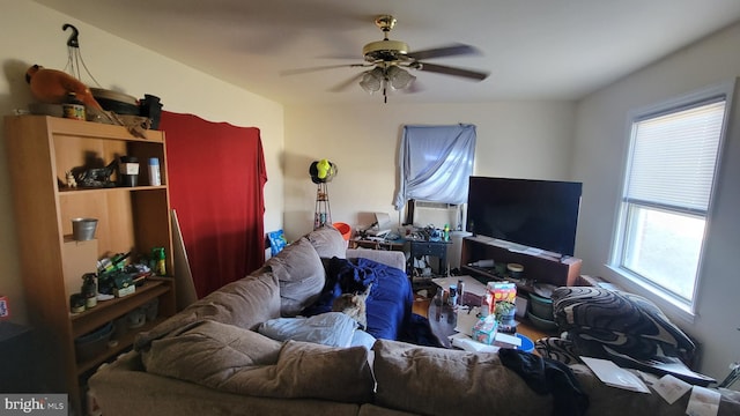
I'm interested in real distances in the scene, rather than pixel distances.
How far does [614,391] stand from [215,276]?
9.97 feet

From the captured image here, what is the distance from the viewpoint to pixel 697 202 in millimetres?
1860

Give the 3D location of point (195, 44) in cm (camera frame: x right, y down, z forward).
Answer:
(-122, -115, 205)

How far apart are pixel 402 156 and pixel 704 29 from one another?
8.86 ft

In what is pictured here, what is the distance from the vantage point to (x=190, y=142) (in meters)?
2.54

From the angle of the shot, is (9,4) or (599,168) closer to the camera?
(9,4)

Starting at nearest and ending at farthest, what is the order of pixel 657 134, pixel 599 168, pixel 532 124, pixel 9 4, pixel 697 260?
pixel 9 4 < pixel 697 260 < pixel 657 134 < pixel 599 168 < pixel 532 124

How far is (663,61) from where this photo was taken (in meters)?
2.14

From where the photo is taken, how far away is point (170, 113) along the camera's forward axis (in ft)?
7.69

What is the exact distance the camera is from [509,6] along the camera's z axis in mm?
1493

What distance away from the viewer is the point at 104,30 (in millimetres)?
1873

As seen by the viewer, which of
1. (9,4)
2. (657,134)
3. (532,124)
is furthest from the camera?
(532,124)

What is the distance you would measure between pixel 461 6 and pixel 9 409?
291 cm

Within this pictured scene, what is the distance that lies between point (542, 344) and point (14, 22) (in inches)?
131

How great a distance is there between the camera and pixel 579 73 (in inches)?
98.9

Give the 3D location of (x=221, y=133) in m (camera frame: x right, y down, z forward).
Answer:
(-1.48, -0.74, 2.90)

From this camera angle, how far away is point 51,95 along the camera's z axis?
149 centimetres

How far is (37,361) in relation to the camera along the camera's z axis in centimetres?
153

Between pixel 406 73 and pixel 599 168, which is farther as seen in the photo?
pixel 599 168

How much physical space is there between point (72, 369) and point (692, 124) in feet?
13.1

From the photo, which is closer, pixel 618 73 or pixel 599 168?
pixel 618 73

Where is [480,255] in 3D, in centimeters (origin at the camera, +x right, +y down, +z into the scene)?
(139, 60, 367)

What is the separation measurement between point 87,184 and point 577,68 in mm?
3533
